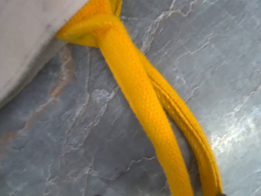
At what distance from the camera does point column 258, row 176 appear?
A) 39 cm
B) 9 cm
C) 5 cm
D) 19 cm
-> B) 9 cm
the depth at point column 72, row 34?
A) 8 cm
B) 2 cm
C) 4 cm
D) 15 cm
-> A) 8 cm
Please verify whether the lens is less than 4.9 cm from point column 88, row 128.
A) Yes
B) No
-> B) No
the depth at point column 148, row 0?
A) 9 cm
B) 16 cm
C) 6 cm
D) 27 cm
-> A) 9 cm
